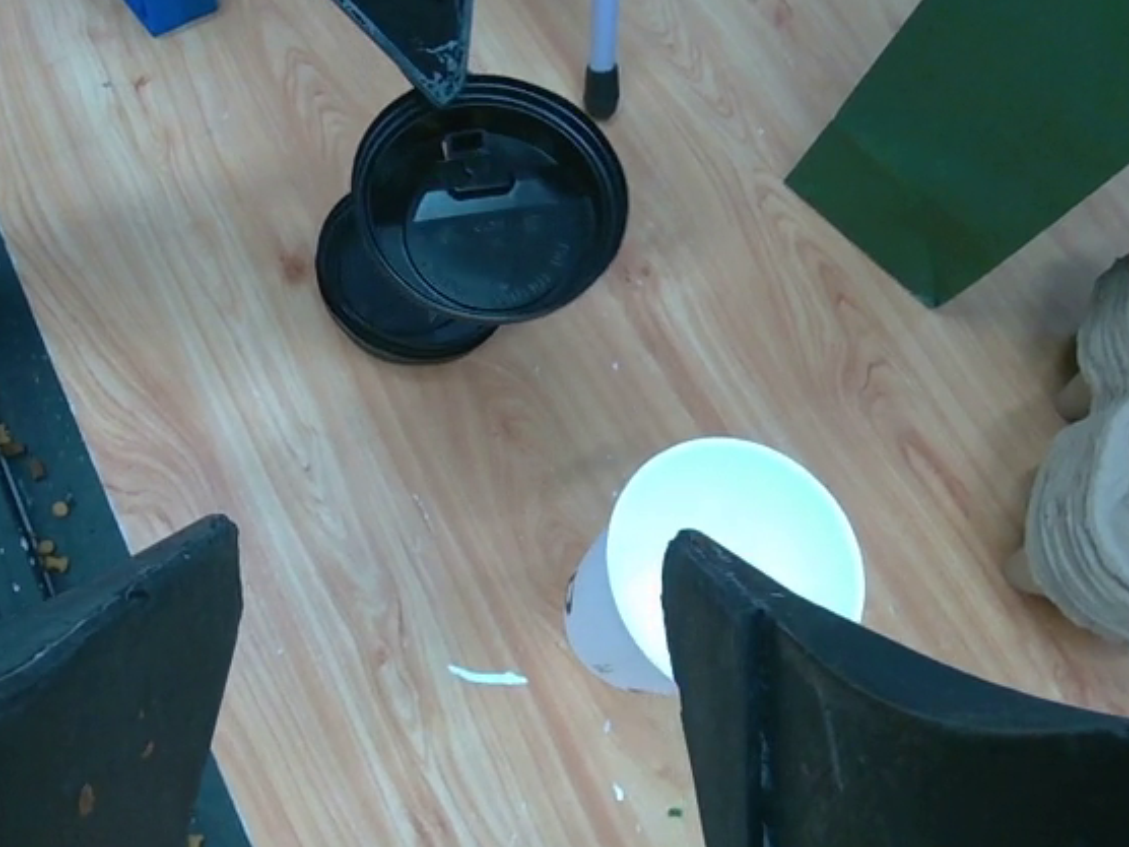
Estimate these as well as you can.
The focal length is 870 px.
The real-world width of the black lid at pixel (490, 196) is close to 8.9 cm.
